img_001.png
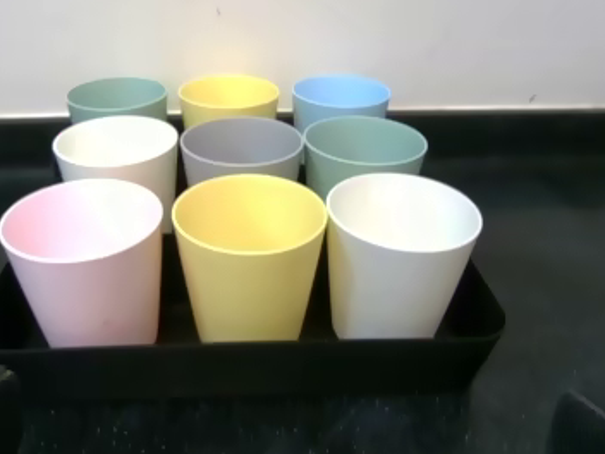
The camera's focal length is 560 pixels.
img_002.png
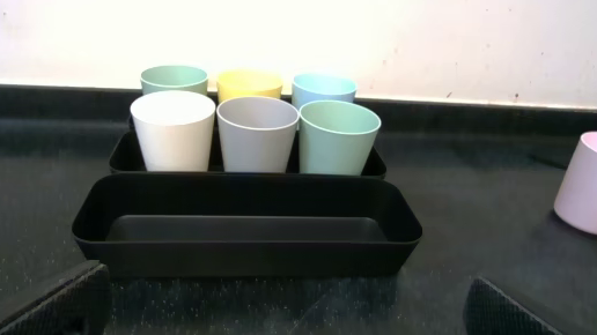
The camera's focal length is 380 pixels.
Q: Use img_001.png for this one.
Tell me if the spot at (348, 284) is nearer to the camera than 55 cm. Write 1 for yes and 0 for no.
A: 1
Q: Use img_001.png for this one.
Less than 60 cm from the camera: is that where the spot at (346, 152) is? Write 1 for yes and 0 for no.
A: 1
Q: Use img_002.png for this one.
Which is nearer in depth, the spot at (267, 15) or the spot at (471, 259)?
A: The spot at (471, 259)
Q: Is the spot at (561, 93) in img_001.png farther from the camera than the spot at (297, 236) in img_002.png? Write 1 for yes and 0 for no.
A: 1
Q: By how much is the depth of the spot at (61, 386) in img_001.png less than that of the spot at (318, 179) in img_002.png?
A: 7.6 cm
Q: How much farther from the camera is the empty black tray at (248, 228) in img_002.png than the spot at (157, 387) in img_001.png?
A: 6.3 cm
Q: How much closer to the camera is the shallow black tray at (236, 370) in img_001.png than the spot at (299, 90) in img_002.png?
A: 15.3 cm
